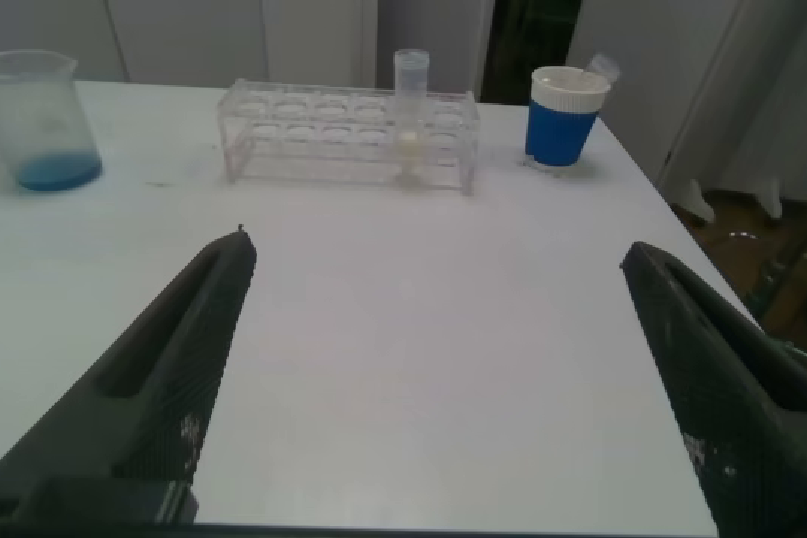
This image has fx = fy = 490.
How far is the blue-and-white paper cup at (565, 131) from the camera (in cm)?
50.0
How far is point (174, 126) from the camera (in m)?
0.560
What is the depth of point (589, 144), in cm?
57.7
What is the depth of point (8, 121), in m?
0.397
